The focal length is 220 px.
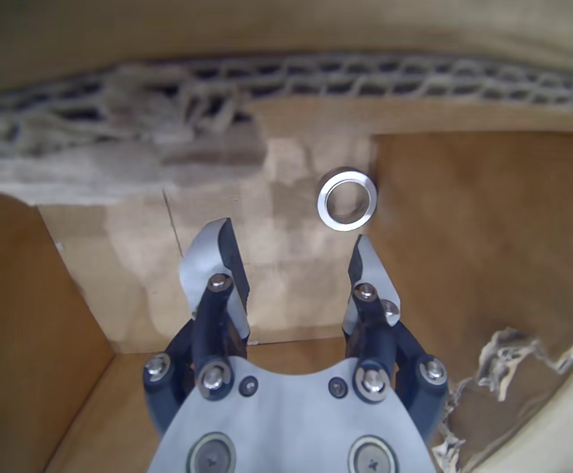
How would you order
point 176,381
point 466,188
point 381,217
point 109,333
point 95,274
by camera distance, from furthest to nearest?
point 109,333 > point 95,274 > point 381,217 > point 466,188 > point 176,381

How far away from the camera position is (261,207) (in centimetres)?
18.0

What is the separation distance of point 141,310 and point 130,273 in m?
0.047

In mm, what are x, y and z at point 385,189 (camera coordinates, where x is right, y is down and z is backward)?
(71, -35, -159)

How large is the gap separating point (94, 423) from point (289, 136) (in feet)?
1.021

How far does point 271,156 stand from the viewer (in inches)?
6.43

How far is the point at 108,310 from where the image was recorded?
0.216 meters

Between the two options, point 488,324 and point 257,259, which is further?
point 257,259

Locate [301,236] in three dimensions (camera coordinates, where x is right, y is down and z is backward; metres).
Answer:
(0.009, 0.000, -0.193)

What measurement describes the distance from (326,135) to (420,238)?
97 mm

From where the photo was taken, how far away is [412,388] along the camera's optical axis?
6.5 centimetres

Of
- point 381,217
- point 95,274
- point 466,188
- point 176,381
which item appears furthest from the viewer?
point 95,274

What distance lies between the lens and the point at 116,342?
23.6 cm

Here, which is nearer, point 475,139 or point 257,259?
point 475,139

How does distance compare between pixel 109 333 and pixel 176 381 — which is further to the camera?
pixel 109 333

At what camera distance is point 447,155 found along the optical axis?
9.6 centimetres

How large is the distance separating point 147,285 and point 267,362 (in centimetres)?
14.5

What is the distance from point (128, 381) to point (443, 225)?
32.2 cm

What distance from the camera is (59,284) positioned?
0.614ft

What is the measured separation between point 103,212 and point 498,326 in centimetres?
26.1

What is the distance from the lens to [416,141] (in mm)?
118

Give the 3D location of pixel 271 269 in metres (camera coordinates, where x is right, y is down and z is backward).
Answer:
(-0.018, 0.031, -0.206)

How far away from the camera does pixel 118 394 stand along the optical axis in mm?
206
